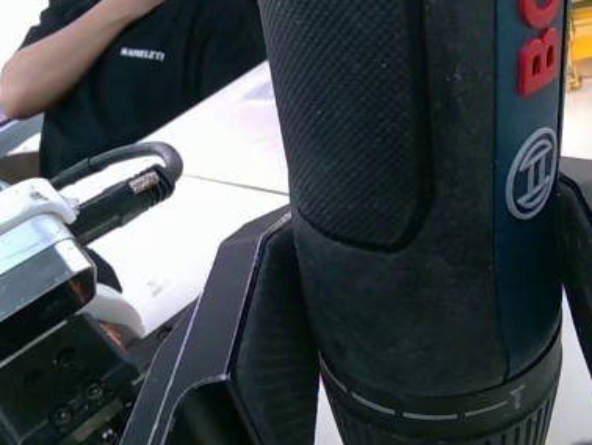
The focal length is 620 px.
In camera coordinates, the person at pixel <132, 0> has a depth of 94 cm.
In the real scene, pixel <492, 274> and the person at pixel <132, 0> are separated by 97 cm, point to point.
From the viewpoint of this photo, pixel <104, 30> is 95 cm away.
